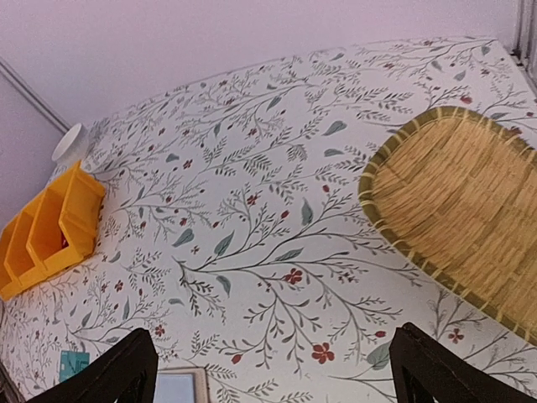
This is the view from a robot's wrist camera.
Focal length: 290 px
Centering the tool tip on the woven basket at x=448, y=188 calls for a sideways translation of 0.16 m right.
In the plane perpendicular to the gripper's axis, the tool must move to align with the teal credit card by 0.28 m left and 0.25 m down.
